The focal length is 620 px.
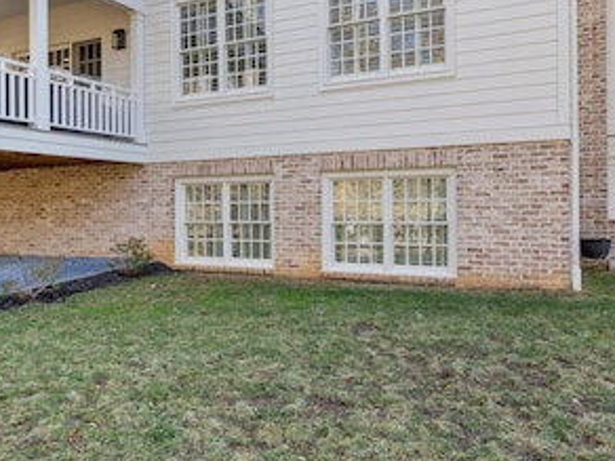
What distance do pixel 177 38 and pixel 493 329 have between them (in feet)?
25.9

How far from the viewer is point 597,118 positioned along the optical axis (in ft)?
33.1

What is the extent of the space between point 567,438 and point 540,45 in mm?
5986

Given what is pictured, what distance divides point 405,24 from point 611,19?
392 centimetres

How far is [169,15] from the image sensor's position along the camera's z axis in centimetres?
1107

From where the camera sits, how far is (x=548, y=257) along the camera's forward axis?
26.6ft

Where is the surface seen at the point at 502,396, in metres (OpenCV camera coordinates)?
(1.31, 1.11, 4.20)

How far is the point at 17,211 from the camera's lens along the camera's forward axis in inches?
512

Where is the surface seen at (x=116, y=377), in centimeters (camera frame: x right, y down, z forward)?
(-147, 113, 483)

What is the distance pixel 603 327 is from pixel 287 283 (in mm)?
4743

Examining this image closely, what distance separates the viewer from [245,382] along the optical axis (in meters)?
4.65

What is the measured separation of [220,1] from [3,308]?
607cm

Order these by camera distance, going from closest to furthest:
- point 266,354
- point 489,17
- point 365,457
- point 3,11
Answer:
point 365,457 → point 266,354 → point 489,17 → point 3,11

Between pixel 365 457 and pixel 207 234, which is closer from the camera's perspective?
pixel 365 457

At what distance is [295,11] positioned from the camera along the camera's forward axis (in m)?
9.77

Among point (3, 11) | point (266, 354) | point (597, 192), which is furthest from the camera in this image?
point (3, 11)

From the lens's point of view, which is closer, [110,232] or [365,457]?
[365,457]

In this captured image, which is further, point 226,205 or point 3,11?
point 3,11

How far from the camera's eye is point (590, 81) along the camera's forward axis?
10.0 meters

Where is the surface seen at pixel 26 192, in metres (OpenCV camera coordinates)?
(-5.85, -0.80, 12.88)

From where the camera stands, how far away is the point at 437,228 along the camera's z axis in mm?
8982

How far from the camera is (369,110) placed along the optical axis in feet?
30.4

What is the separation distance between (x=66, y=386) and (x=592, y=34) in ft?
31.1
